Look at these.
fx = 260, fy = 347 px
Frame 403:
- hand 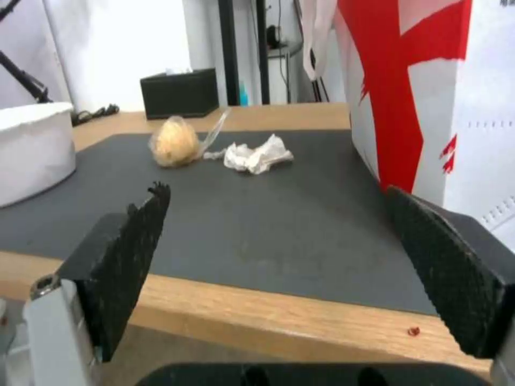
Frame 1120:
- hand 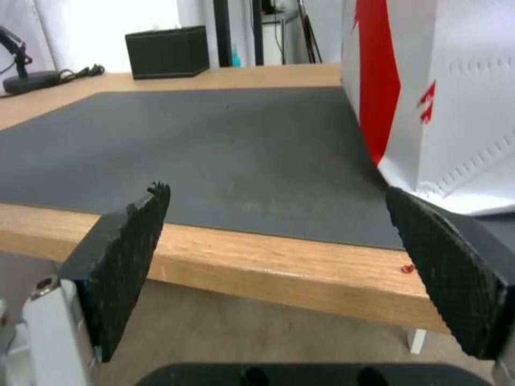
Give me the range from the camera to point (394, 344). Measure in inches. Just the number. 38.8
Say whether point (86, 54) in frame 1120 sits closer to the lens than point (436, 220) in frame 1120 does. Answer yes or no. No.
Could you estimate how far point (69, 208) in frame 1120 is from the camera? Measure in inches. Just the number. 10.8
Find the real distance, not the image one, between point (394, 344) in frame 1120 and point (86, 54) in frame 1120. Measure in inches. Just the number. 55.3
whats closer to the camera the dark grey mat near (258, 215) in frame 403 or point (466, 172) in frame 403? point (466, 172) in frame 403
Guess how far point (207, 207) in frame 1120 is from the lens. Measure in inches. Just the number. 10.1
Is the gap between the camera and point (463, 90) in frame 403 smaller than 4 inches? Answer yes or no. No.
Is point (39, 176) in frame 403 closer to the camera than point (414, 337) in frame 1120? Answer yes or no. Yes.
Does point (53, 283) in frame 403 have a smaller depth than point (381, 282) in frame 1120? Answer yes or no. Yes.
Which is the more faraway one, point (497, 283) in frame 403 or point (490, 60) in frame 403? point (490, 60) in frame 403
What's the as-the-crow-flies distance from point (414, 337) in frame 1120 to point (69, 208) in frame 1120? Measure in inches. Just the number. 43.4
